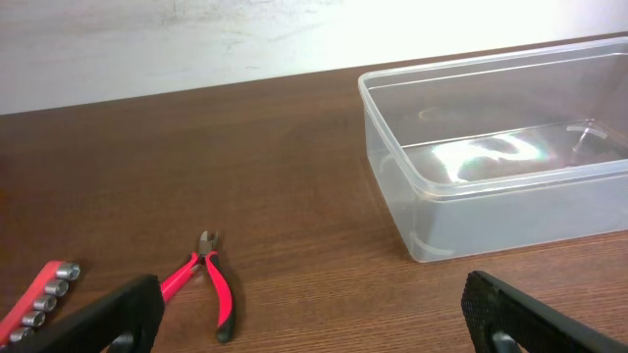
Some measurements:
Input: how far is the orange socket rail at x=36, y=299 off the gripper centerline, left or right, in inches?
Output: left 8.8
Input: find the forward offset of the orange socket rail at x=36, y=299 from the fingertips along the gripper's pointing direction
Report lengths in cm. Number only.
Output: 11.3
